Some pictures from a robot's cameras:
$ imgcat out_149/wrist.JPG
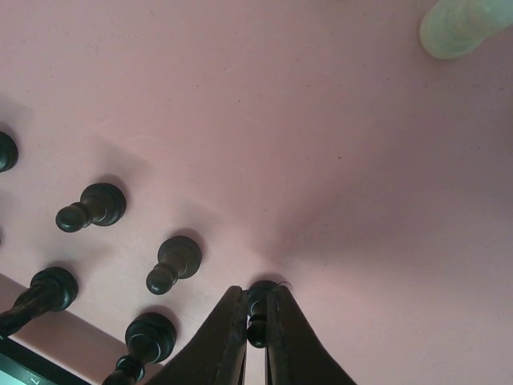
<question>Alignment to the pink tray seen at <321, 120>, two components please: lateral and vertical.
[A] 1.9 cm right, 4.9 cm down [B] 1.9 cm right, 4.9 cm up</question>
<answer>B</answer>
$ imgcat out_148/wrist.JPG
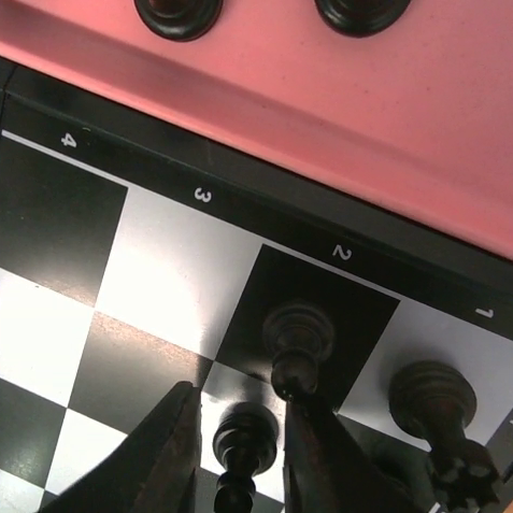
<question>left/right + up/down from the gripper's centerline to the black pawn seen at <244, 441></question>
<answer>0.1 cm left, 0.9 cm down</answer>
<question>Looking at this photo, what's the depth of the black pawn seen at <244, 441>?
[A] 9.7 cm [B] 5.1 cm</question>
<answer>A</answer>
